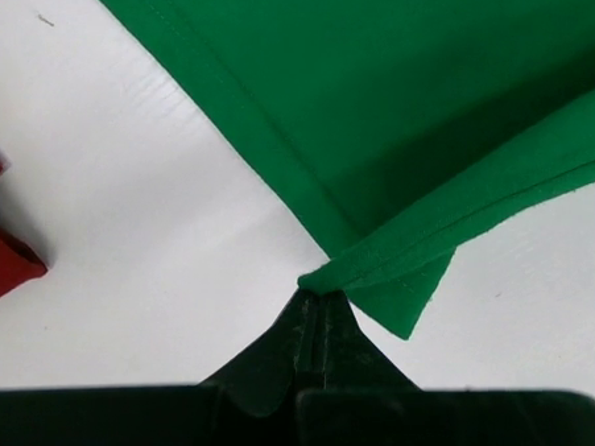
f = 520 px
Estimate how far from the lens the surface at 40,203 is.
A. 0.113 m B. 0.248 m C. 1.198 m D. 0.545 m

B

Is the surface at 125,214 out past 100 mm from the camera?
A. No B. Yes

B

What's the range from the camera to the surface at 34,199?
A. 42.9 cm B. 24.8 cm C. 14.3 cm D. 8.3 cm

B

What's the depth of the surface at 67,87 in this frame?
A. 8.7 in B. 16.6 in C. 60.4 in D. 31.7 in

A

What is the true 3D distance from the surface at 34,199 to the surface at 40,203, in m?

0.003 m

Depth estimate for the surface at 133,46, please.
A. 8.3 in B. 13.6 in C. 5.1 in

A

